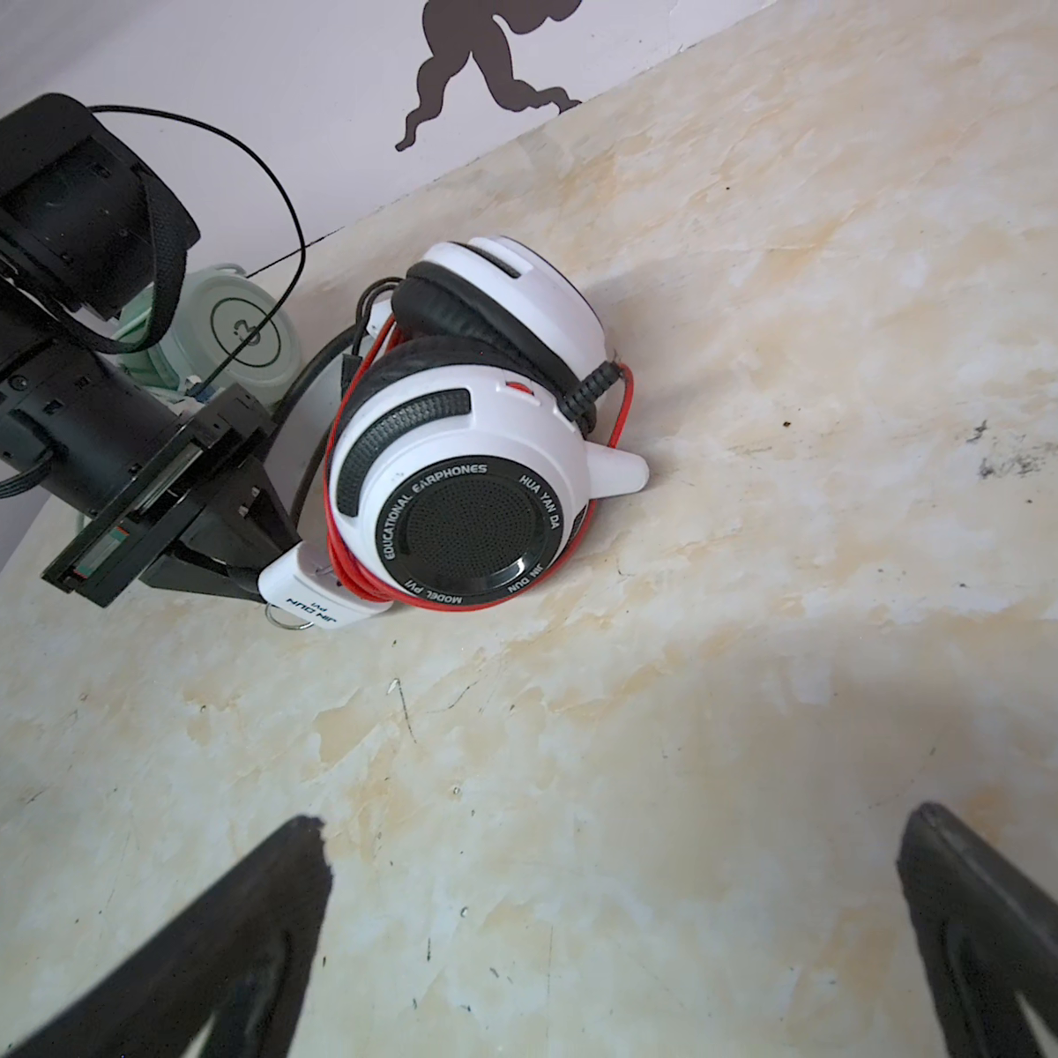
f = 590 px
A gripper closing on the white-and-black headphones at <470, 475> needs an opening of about 10 cm.
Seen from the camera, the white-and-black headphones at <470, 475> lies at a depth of 21 cm.
